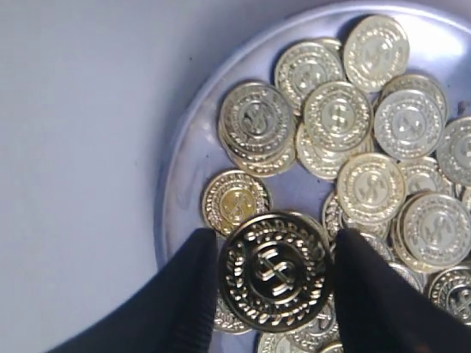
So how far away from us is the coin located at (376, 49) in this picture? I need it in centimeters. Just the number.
20.3
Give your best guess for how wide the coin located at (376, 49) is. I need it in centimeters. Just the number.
3.3
